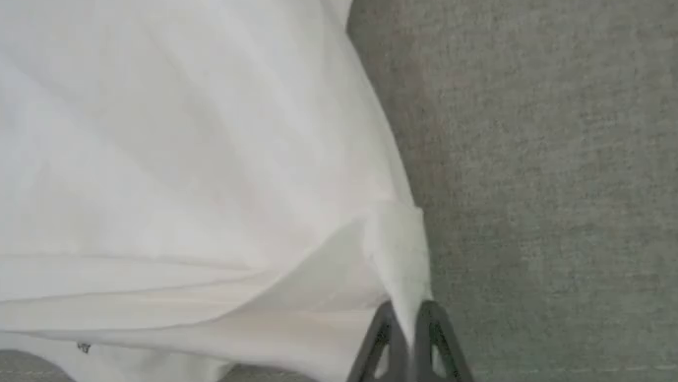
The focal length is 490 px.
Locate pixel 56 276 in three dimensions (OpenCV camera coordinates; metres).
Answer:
(-0.092, 0.028, 0.170)

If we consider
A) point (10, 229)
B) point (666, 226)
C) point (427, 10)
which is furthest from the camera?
point (10, 229)

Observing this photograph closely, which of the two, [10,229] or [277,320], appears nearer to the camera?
[277,320]

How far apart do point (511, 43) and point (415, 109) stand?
28 mm

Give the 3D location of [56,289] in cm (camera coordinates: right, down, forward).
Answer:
(-9.1, 3.3, 16.8)

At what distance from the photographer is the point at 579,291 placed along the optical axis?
0.11 meters

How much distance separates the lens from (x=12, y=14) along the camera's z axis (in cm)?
17.2

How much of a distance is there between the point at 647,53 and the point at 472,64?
3.9cm

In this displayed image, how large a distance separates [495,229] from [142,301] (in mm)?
107

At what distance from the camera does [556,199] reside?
0.11m

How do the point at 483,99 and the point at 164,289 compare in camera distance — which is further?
the point at 164,289

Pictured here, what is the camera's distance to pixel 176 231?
0.502 feet

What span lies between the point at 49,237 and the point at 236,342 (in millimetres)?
84

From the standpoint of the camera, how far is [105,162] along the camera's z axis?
163 millimetres

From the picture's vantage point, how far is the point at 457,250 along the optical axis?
0.13m

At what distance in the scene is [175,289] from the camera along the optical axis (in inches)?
5.84

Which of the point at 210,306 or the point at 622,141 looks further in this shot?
the point at 210,306

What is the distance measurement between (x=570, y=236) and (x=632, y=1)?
0.177 feet

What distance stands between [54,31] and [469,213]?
0.452 feet

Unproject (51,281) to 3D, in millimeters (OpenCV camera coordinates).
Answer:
(-93, 30, 170)

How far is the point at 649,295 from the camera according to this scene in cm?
10.3

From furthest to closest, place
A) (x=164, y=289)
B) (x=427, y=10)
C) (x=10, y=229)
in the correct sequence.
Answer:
(x=10, y=229)
(x=164, y=289)
(x=427, y=10)

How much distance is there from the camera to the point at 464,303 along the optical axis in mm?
124
